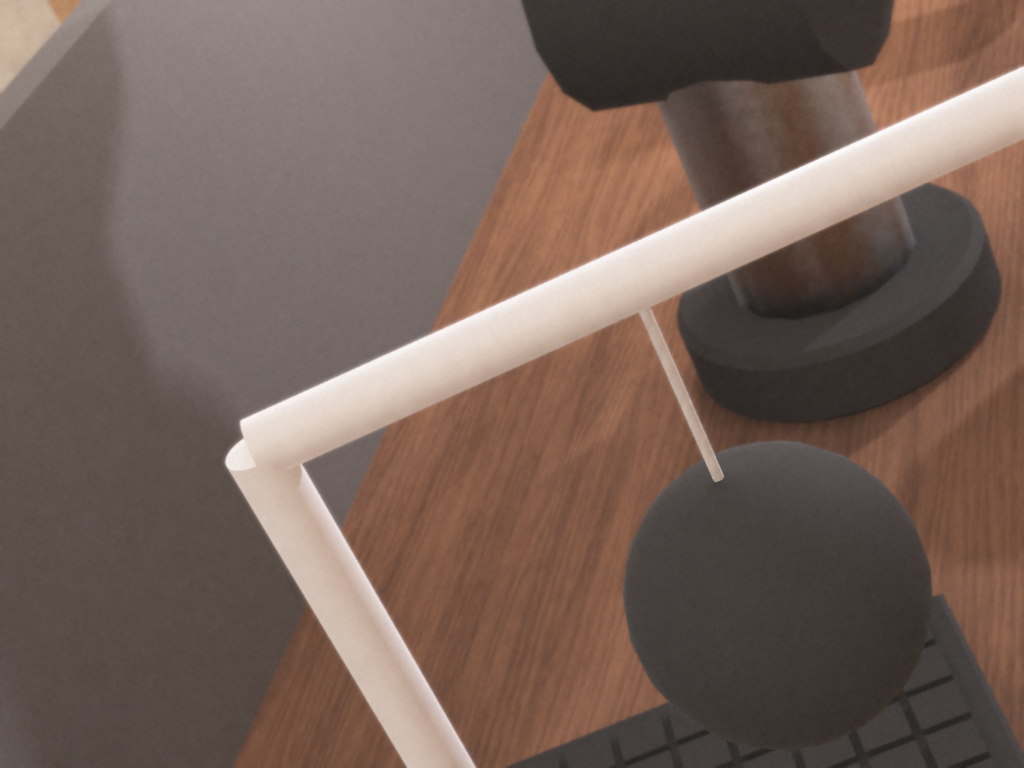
The ball at column 778, row 595 is approximately 6cm in width.
